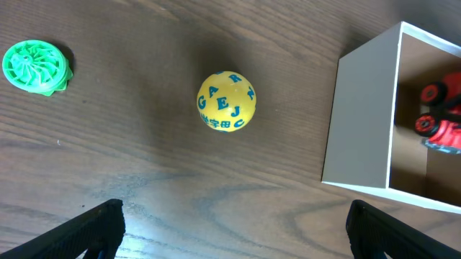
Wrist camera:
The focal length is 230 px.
To help a person at the camera spot the green ridged toy, should I tell them it's left or right of the smooth yellow ball?
=> Left.
To push the green ridged toy away from the smooth yellow ball, which side of the green ridged toy does my hand go on, right or left, from the camera's view?
=> Right.
